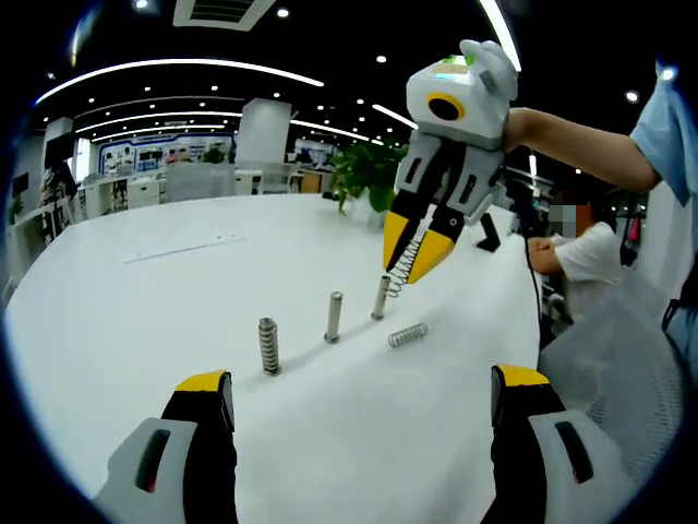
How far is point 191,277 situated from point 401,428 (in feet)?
1.148

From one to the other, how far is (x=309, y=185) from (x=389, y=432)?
4.507m

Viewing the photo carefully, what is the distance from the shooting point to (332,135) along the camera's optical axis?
19.042 feet

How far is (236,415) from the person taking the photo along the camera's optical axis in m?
0.136

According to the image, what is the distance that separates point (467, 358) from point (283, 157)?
18.881ft

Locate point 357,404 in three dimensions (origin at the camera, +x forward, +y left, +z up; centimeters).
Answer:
(17.4, 0.1, -12.0)

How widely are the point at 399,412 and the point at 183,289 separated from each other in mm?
317

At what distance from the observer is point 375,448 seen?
135mm

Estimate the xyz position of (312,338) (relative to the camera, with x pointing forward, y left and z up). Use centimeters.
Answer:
(24.3, 5.1, -8.2)

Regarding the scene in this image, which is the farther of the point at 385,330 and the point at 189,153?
the point at 189,153

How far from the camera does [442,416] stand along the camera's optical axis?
166 mm

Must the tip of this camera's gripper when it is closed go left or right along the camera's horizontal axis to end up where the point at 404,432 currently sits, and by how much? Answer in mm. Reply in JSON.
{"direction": "right", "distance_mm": 34}

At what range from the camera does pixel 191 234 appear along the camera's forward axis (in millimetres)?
450

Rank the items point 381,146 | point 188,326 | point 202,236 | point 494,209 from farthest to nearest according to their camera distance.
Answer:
1. point 494,209
2. point 381,146
3. point 202,236
4. point 188,326

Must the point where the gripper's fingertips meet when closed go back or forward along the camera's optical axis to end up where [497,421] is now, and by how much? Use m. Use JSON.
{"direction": "back", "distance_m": 0.051}

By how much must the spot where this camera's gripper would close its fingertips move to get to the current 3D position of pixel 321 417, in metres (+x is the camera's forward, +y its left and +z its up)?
(0.040, 0.033, -0.065)

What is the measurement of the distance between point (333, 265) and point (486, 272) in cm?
39.8

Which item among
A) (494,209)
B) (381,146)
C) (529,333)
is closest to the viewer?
(529,333)

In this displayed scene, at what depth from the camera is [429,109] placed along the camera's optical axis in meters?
0.137

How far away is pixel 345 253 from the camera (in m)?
0.491

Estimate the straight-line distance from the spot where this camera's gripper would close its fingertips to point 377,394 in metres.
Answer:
0.094

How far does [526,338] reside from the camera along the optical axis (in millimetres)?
286

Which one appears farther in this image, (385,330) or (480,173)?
(385,330)

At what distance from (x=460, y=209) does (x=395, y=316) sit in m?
0.188

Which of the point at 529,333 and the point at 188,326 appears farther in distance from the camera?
the point at 529,333

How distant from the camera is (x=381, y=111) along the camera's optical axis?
5.077m

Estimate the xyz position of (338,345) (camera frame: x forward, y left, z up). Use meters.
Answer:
(0.241, 0.021, -0.088)
